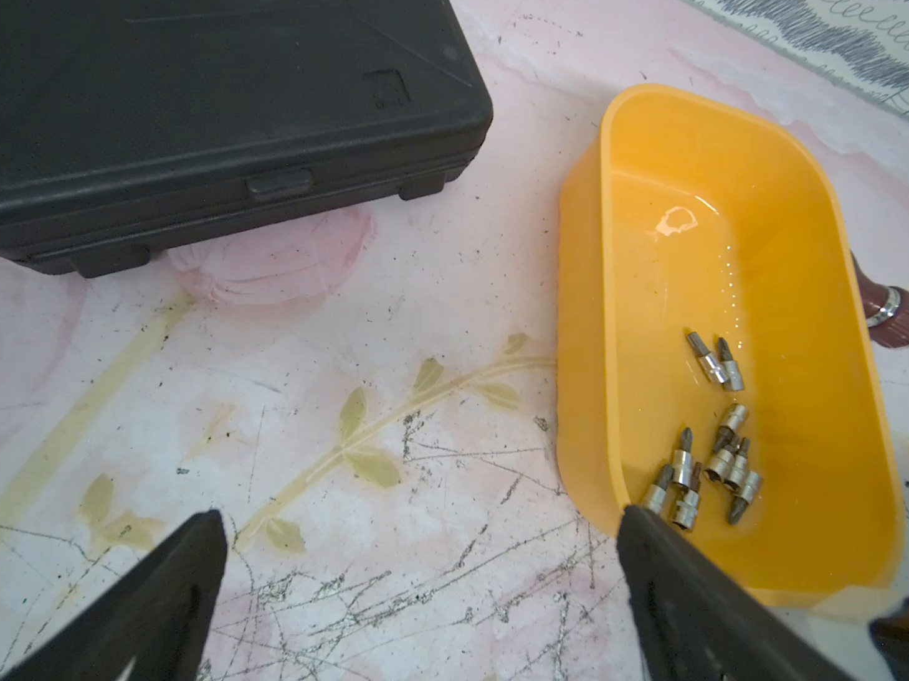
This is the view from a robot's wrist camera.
<question>wrist view, fingers at the black case @ (181, 76), up or down?</question>
<answer>Up</answer>
<question>Which direction, left or right, aligns the end effector with the black case @ (181, 76)?</question>
<answer>Left</answer>
<question>The black case @ (181, 76) — how far ahead of the fingertips along the approach axis? Say it as you would aloud.</question>
<answer>One hundred thirty-three millimetres</answer>
